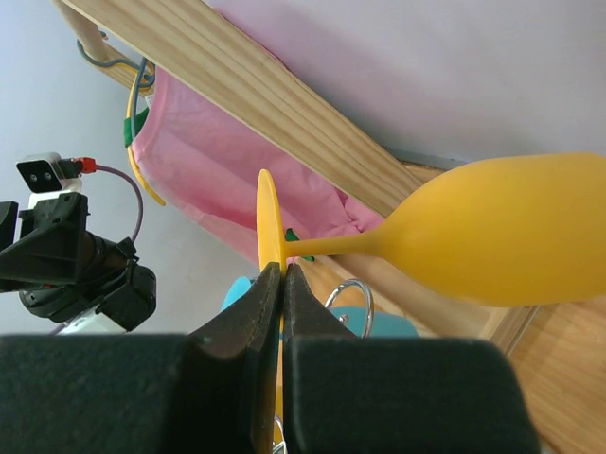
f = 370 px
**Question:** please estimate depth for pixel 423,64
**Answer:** About 44.7 centimetres.

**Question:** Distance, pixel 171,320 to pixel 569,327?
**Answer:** It comes to 84.2 centimetres.

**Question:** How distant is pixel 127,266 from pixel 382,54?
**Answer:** roughly 44.7 centimetres

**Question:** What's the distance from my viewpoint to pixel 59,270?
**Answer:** I'd say 38.0 centimetres.

